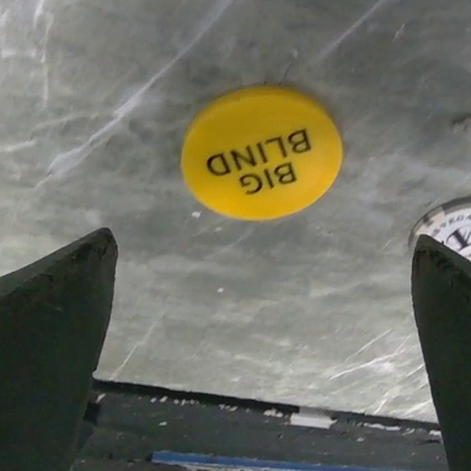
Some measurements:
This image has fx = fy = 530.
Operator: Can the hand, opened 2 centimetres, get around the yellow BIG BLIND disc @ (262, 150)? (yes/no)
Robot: no
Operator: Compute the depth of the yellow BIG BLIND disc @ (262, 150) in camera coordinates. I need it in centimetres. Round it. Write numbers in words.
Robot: sixteen centimetres
